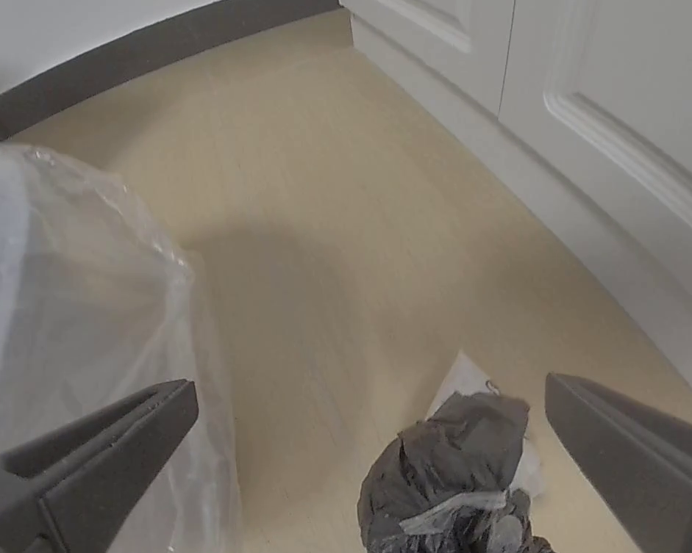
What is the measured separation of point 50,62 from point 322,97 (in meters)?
0.57

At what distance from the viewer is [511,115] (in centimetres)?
30.1

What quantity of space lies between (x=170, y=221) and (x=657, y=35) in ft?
1.58

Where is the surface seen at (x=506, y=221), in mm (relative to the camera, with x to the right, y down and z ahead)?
(164, -52, 368)

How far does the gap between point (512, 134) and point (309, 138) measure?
0.861 ft

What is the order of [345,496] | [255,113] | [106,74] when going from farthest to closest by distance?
[106,74], [255,113], [345,496]

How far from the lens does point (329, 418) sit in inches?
11.83

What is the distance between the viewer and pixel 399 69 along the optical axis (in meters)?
0.48

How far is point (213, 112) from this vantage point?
543 millimetres

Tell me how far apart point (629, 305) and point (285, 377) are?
0.30 meters

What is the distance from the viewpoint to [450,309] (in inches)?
13.06

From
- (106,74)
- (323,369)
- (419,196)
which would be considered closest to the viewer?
(323,369)

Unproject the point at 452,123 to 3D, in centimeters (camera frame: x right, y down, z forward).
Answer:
(13.1, -18.4, 42.8)

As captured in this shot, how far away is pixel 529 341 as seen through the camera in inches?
11.97

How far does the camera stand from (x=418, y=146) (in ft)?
1.45

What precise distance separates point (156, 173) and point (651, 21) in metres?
0.55

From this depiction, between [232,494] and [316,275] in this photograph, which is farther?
[316,275]

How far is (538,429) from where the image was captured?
268 millimetres

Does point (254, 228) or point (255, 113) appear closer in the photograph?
point (254, 228)

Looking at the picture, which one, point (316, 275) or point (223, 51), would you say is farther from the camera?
point (223, 51)

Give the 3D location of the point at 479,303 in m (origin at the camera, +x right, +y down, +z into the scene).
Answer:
(0.117, 0.026, 0.329)

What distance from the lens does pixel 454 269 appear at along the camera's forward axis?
13.81 inches

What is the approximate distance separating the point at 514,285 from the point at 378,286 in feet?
0.41
